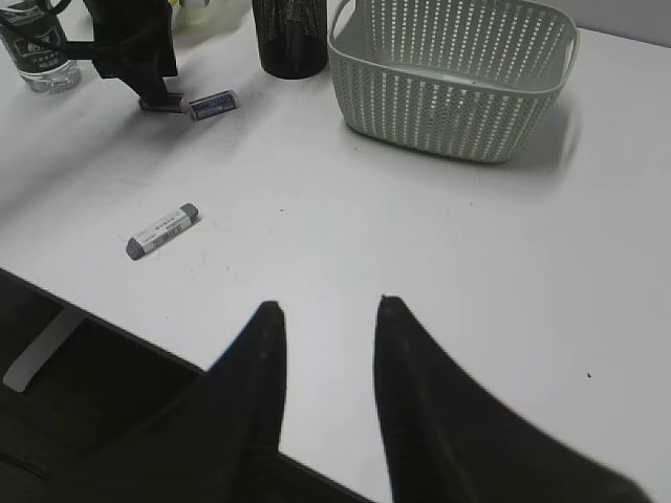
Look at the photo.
Q1. Tell me how far into the scene point <489, 192> sits, measured from the camera. Report lengths in inches. Return JSON.
A1. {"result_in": 17.8}

Q2. Camera-to-point <354, 433> range? Report lengths in inches. Return JSON.
A2. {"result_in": 12.9}

Q3. So how far away from us is point <316, 128> in this picture? Report lengths in inches. Return JSON.
A3. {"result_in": 20.0}

Q4. From this vantage point, how far off is point <330, 78>? Report lengths in inches. Return JSON.
A4. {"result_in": 22.0}

Q5. Find the depth of point <100, 87>. Report lengths in inches. Return JSON.
A5. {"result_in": 21.7}

Q6. Would you say point <33, 366> or point <34, 124> is farther from the camera? Return JSON.
A6. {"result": "point <33, 366>"}

